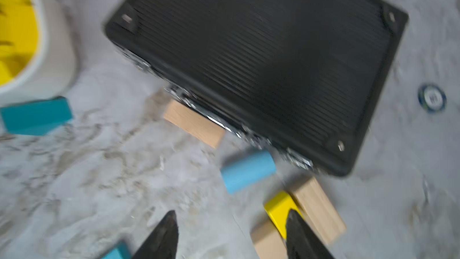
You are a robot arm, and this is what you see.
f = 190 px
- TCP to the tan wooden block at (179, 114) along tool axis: 14.6 cm.
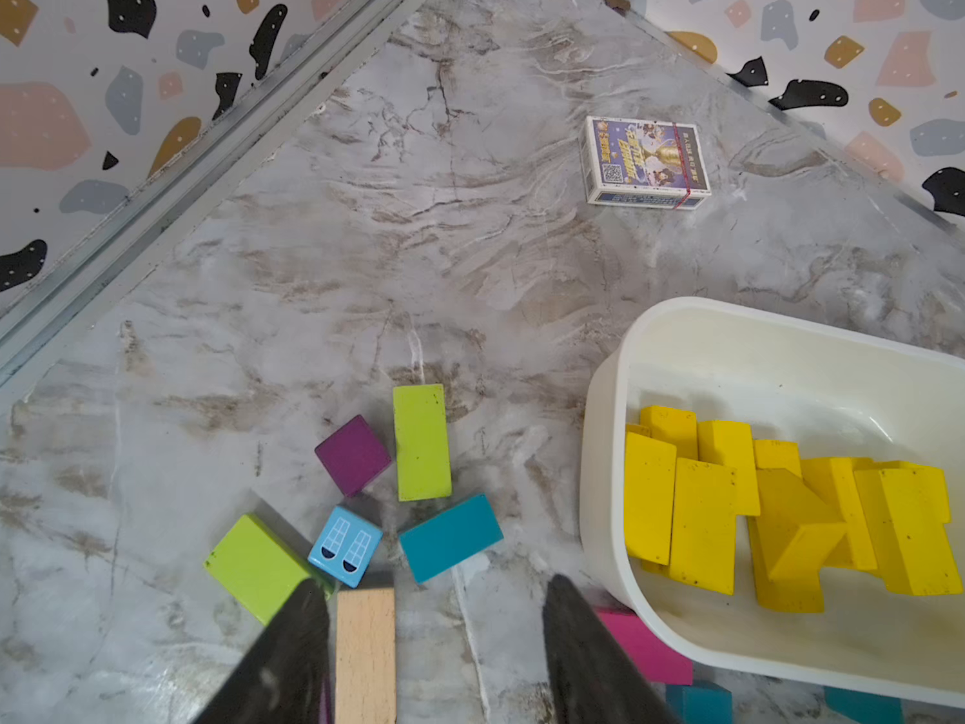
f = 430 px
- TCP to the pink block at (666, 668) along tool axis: 7.0 cm.
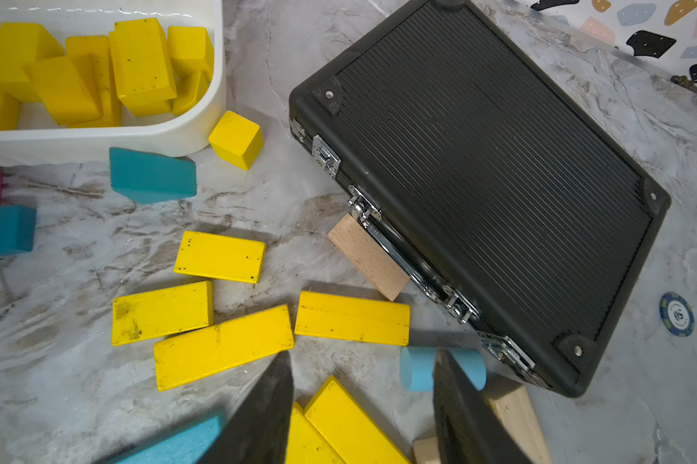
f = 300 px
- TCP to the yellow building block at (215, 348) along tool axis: 8.1 cm.
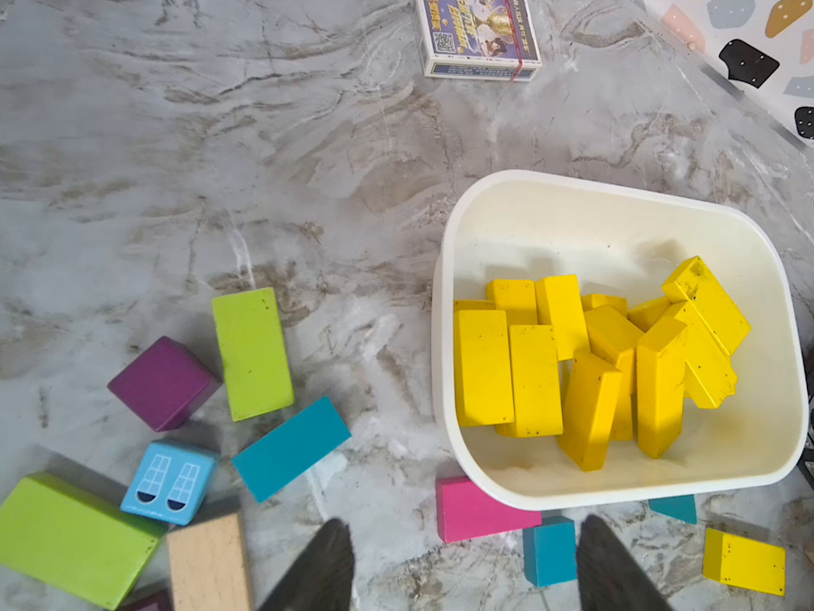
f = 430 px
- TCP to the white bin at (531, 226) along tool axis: 20.8 cm.
